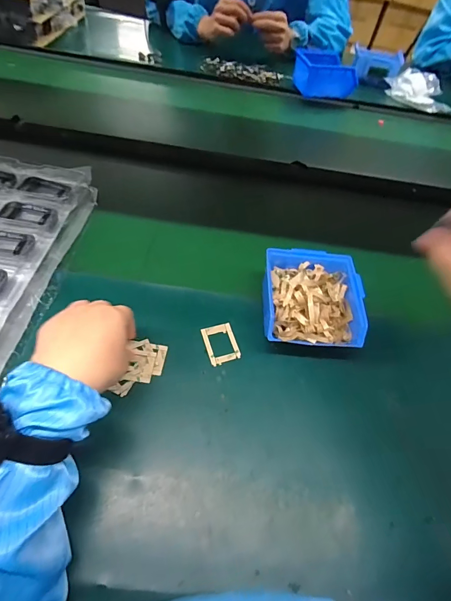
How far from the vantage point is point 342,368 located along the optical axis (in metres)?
0.465

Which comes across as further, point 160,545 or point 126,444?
point 126,444

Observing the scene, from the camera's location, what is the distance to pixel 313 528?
352 mm

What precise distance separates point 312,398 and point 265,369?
6.9 cm

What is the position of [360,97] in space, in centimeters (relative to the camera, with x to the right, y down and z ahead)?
(39.4, -59.1, 103.0)

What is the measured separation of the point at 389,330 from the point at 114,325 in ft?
1.171

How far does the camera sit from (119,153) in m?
0.783

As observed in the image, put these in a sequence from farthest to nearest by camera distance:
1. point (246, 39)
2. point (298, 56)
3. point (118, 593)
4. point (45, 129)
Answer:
point (246, 39)
point (298, 56)
point (45, 129)
point (118, 593)

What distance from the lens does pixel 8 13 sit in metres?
0.827

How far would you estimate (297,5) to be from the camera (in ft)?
3.392

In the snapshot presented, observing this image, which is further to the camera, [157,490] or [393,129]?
[393,129]

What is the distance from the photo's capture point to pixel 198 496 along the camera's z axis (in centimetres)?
36.1

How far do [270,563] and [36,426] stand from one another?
253 millimetres

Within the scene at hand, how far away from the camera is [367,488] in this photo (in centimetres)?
38.6

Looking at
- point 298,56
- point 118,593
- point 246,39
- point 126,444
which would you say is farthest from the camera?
point 246,39

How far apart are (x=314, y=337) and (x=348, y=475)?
16.0cm

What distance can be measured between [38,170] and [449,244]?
575 millimetres

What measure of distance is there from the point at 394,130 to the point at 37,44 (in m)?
0.889

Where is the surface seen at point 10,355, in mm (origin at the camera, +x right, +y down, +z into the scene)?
(-252, 65, 419)

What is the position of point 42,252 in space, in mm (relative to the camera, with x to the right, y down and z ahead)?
(-243, -64, 477)

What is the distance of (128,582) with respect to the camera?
321 mm

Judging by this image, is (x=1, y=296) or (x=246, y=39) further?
(x=246, y=39)

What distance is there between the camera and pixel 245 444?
0.393m
